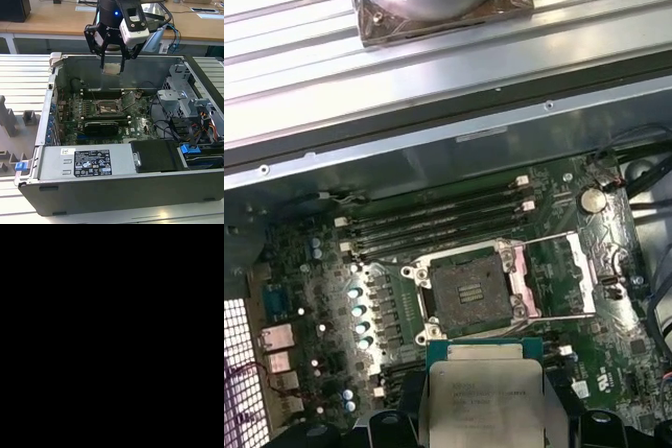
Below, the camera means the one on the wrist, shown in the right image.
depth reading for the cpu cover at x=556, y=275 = 33 cm
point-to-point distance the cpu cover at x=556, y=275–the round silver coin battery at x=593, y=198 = 7 cm
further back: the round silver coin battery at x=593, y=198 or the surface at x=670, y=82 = the round silver coin battery at x=593, y=198
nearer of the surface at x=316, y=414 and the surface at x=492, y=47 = the surface at x=316, y=414
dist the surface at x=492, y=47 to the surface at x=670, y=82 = 22 cm
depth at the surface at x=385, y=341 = 33 cm
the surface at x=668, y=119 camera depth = 29 cm
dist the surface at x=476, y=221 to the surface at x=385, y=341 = 12 cm
